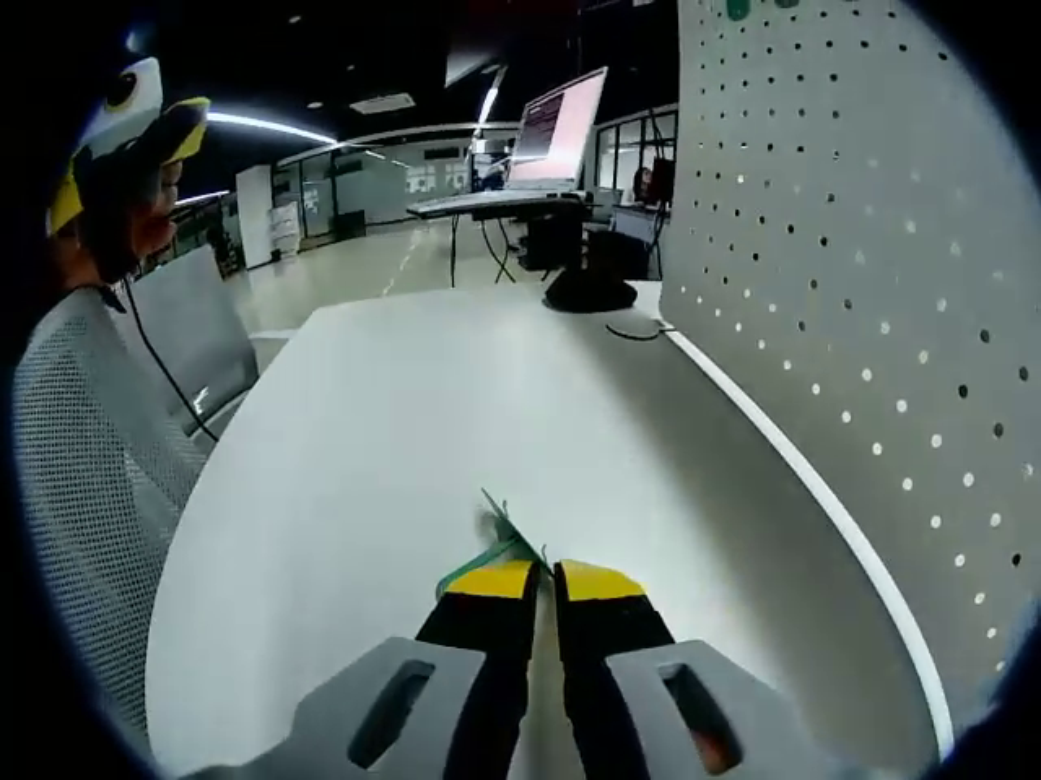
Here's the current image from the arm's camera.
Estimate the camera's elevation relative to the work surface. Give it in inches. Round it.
It's 5 in up.
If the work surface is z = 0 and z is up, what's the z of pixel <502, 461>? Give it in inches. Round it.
Its height is 0 in.
